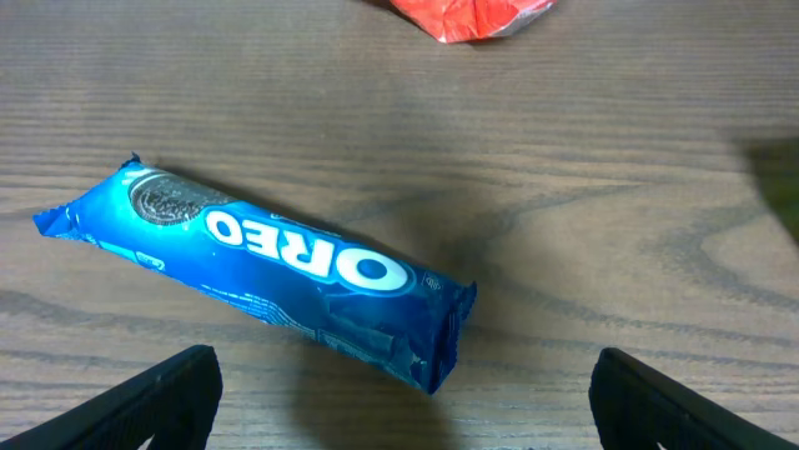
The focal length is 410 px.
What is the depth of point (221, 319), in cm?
19.5
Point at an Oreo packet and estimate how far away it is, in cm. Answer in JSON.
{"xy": [381, 308], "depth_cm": 15.8}
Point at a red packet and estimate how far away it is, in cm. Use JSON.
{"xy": [458, 20], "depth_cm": 23.8}
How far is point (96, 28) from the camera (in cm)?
25.9
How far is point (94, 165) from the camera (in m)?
0.23
